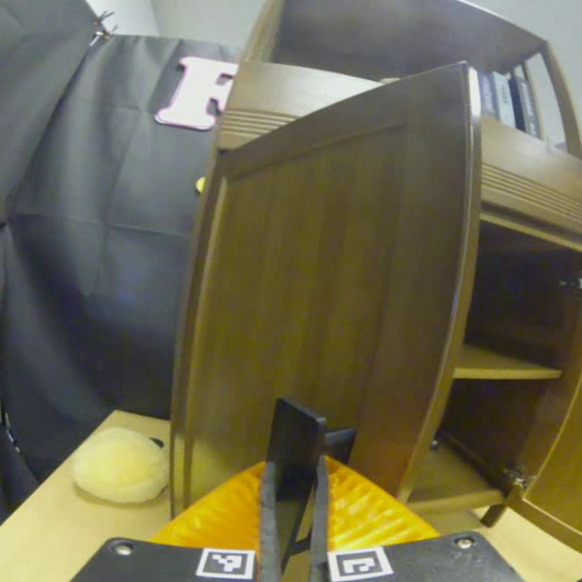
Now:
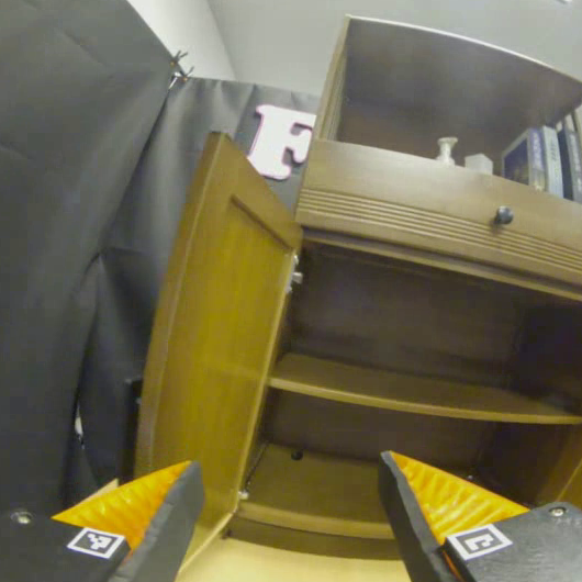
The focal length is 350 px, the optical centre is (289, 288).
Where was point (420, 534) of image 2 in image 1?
on the gripper
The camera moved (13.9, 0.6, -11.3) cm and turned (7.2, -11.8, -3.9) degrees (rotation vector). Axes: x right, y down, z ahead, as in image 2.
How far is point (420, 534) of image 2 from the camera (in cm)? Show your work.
In image 1: it moves with the camera, so can't triangulate
Estimated depth ≈ 8.0 cm
